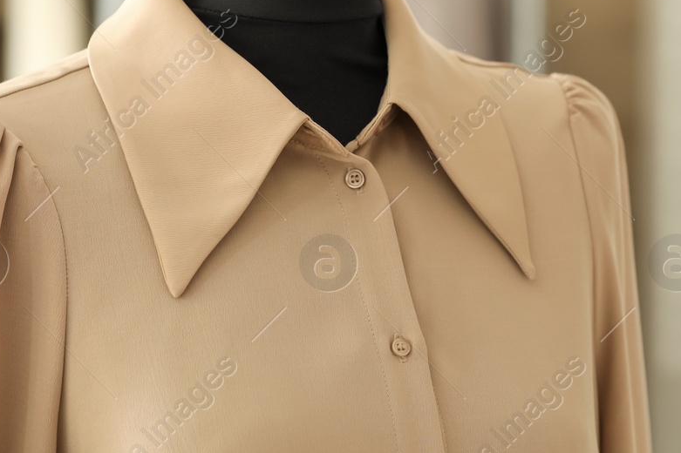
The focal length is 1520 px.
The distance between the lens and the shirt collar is 86.0 centimetres.
